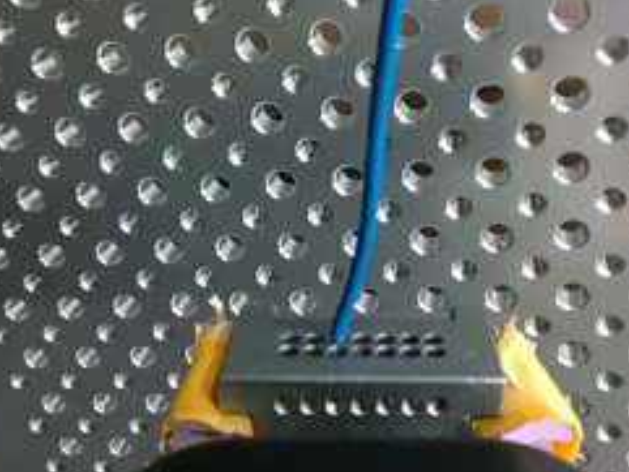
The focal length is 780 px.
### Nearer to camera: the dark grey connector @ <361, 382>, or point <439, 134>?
the dark grey connector @ <361, 382>

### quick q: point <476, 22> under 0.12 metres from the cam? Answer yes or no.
no

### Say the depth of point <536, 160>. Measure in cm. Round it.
21 centimetres

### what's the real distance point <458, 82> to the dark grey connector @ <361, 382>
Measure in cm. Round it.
11 centimetres

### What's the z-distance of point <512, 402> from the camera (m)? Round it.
0.12 metres

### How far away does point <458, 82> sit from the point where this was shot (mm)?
201 millimetres

